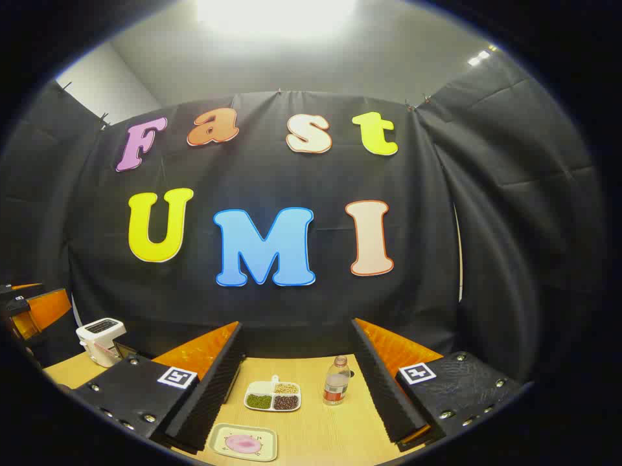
Operator: what is the distance from camera to the point at (334, 270) minus the distance to the upright bottle at (335, 382)
1: 0.14 m
2: 0.61 m
3: 0.22 m
4: 0.37 m
Robot: 4
Operator: Please tell me the depth of the point at (131, 244) as seen from the camera.
1: 1.71 m
2: 0.61 m
3: 2.86 m
4: 1.02 m
Robot: 2
Operator: Depth reading at the point at (451, 241)?
1: 1.71 m
2: 3.75 m
3: 8.20 m
4: 0.78 m
Robot: 4
Operator: how far away is the point at (148, 294) from the camera in this shot
1: 0.37 m
2: 0.61 m
3: 1.66 m
4: 1.01 m
Robot: 2
Operator: Checking: how far is the point at (289, 149) from the point at (435, 204)?
1: 7.30 m
2: 3.33 m
3: 1.51 m
4: 0.69 m
Robot: 4
Operator: is the camera less than 1.6 m away from the point at (263, 222)
1: No
2: Yes
Robot: 2
Operator: Report the depth value at the point at (435, 204).
1: 1.30 m
2: 0.81 m
Robot: 2
Operator: i need the depth for the point at (289, 149)
1: 0.80 m
2: 0.49 m
Robot: 1
